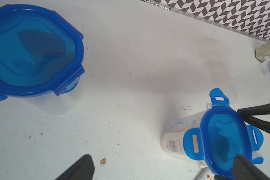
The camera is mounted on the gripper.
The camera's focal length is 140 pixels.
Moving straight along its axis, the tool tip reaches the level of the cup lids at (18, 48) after 0.074 meters.
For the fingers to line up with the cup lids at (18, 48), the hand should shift 0.134 meters left.
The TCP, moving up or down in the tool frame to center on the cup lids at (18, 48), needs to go 0.049 meters up.
